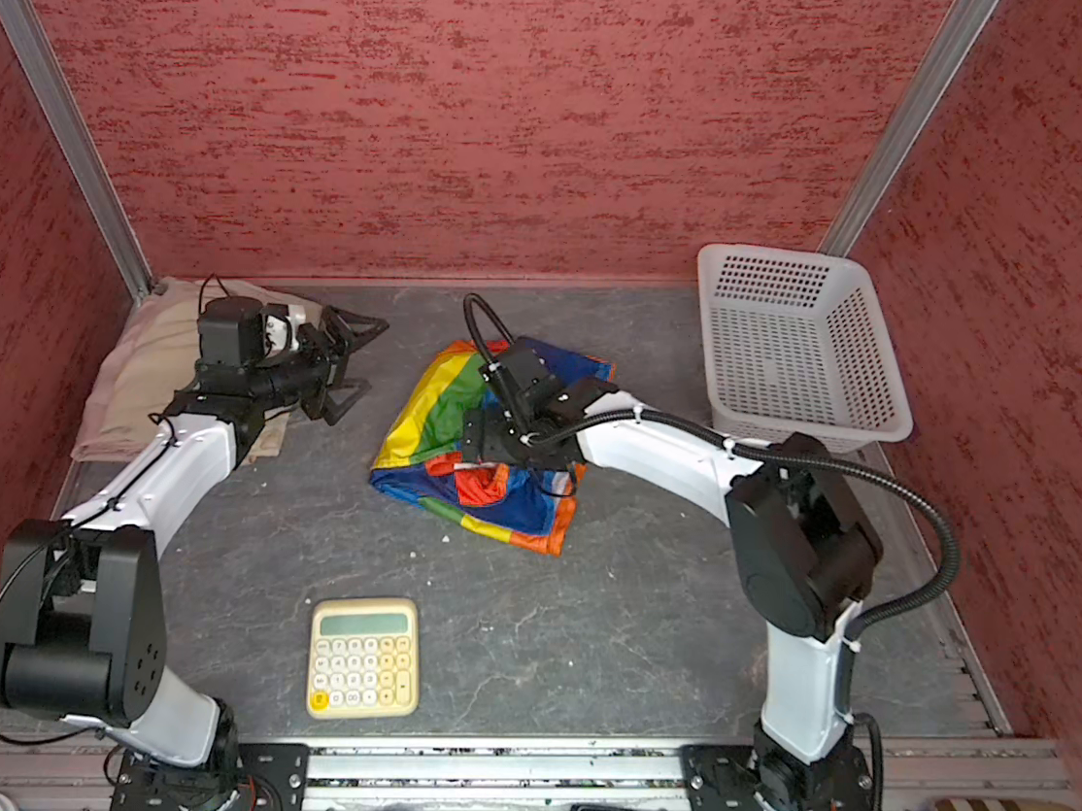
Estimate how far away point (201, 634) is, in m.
0.86
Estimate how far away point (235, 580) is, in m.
0.90
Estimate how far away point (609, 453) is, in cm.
66.0
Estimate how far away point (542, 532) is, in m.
0.90
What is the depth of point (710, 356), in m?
1.02
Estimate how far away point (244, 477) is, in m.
1.00
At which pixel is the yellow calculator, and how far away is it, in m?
(363, 654), 0.822 m
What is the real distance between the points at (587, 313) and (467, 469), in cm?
39.6
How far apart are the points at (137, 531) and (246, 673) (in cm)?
44.0
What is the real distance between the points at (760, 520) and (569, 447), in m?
0.22
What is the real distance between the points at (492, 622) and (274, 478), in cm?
36.3
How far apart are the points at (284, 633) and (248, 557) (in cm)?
11.6
